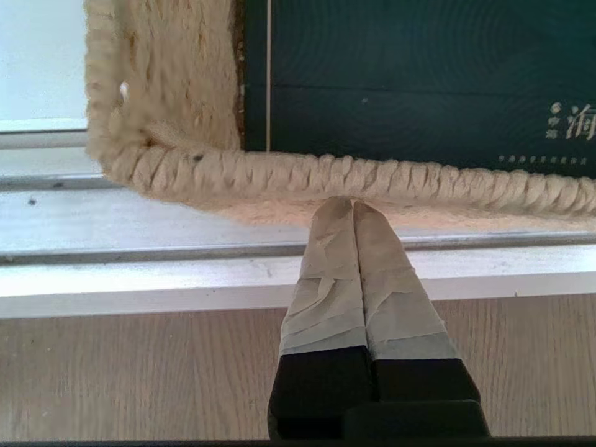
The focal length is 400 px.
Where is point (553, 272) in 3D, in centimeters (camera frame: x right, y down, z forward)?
(14.5, 2.8, 22.2)

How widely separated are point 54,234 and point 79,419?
0.169 m

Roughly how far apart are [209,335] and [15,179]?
161mm

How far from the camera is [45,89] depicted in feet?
0.727

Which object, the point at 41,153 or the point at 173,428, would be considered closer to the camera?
the point at 41,153

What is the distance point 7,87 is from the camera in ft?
0.721

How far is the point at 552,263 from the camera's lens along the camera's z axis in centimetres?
22.6

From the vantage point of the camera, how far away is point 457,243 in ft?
0.721

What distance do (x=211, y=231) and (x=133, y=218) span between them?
0.136ft

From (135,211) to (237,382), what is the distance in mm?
158

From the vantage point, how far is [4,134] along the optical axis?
22.3 cm

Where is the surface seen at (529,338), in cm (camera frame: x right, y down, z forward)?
(17.7, 8.8, 30.0)

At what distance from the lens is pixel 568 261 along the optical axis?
0.740ft

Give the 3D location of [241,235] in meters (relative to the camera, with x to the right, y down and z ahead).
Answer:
(-0.029, 0.007, 0.216)

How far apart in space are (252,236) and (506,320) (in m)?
0.213

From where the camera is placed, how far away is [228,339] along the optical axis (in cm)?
30.3

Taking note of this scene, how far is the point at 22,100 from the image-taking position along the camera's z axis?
0.725 ft

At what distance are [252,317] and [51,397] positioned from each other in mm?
161

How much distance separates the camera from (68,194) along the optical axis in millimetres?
215

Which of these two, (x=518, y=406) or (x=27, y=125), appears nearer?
(x=27, y=125)

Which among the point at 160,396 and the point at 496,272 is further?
the point at 160,396
